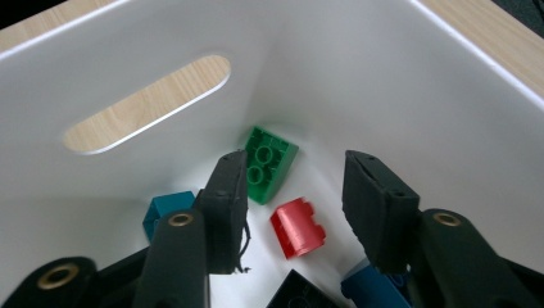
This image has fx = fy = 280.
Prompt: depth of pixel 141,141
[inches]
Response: 5.8

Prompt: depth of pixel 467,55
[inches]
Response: 3.2

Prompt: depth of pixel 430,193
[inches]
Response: 5.0

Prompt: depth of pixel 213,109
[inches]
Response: 6.3

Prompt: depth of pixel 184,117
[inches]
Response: 5.9

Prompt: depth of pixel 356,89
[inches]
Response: 5.2

